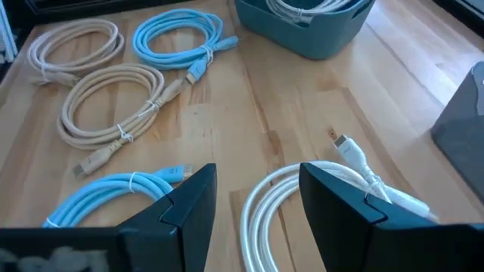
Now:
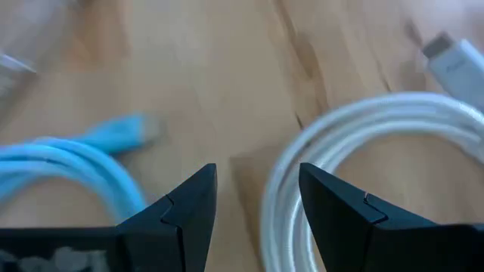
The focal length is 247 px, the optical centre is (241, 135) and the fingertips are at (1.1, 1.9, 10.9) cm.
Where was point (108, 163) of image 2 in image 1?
[167, 186]
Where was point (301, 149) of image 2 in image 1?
[267, 184]
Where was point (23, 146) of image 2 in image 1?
[119, 174]
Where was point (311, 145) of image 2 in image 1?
[272, 185]
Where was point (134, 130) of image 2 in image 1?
[182, 172]
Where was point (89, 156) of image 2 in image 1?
[158, 182]
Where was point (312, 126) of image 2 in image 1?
[274, 172]
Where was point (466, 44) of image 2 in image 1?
[351, 141]
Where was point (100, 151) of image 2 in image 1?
[164, 180]
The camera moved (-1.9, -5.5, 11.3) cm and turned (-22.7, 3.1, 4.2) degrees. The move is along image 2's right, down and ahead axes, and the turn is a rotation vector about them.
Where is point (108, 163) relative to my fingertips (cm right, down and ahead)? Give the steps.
Match in image 1: (167, 186)
Lens distortion: small
Without the rotation = (167, 186) rotated by (22.7, -3.1, -4.2) degrees = (153, 93)
Parallax in y = 93 - 163 = -70 px
Pixels from centre = 93 - 135 = -42 px
Depth = (focal length · move down - pixels from centre · move ahead) / parallax = (247 · (-5.5) - (-42) · 11.3) / (-70) = (-1358.5 - (-474.6)) / (-70) = -883.9 / (-70) = 12.6 cm
Right of the camera = (x - centre x) · depth / focal length = (108 - 241) · 12.6 / 247 = -6.8 cm
Down from the camera = (y - centre y) · depth / focal length = (163 - 135) · 12.6 / 247 = 1.4 cm
Offset = (right, down, depth) - fingertips = (-6.8, 1.4, 12.6) - (1.1, 1.9, 10.9) = (-7.9, -0.5, 1.7) cm
Between the fingers? no
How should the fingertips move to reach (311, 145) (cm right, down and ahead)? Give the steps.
Match in image 1: (272, 185)
Lens distortion: small
Without the rotation = (272, 185) rotated by (22.7, -3.1, -4.2) degrees = (258, 84)
Parallax in y = 84 - 145 = -61 px
Pixels from centre = 84 - 135 = -51 px
Depth = (focal length · move down - pixels from centre · move ahead) / parallax = (247 · (-5.5) - (-51) · 11.3) / (-61) = (-1358.5 - (-576.3)) / (-61) = -782.2 / (-61) = 12.8 cm
Right of the camera = (x - centre x) · depth / focal length = (311 - 241) · 12.8 / 247 = 3.6 cm
Down from the camera = (y - centre y) · depth / focal length = (145 - 135) · 12.8 / 247 = 0.5 cm
Offset = (right, down, depth) - fingertips = (3.6, 0.5, 12.8) - (1.1, 1.9, 10.9) = (2.5, -1.4, 1.9) cm
Between the fingers? no
